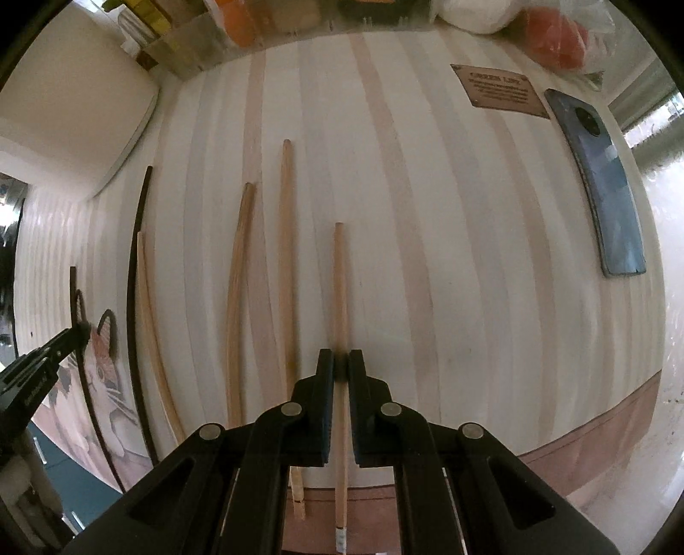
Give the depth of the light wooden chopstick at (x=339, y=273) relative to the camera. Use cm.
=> 13.5 cm.
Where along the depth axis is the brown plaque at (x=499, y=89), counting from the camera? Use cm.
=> 12.9 cm.
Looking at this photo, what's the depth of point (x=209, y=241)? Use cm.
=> 14.5 cm.
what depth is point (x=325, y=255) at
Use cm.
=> 13.7 cm.
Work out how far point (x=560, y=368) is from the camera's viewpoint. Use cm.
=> 11.9 cm.
